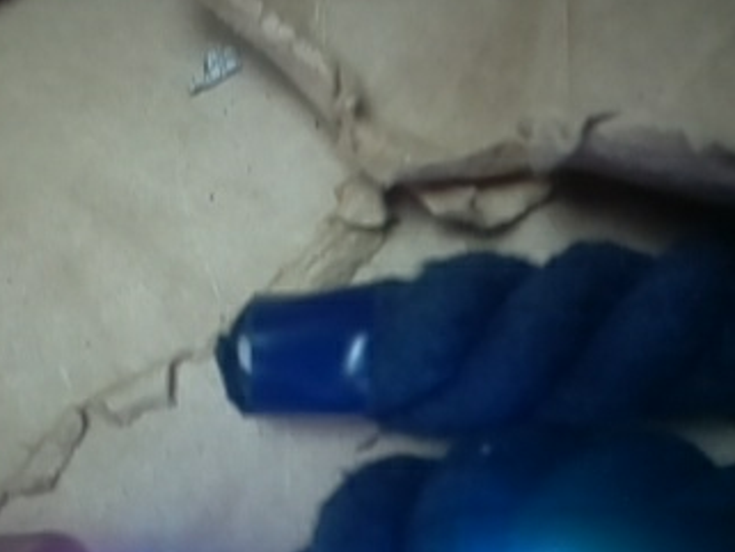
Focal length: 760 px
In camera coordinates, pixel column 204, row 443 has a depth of 7 cm.
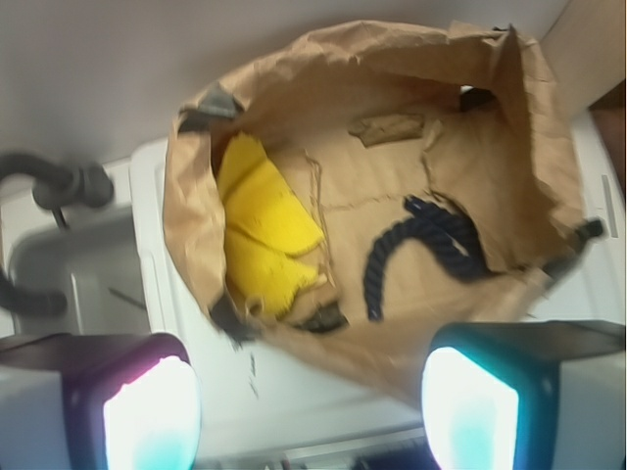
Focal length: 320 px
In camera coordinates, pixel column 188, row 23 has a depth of 22 cm.
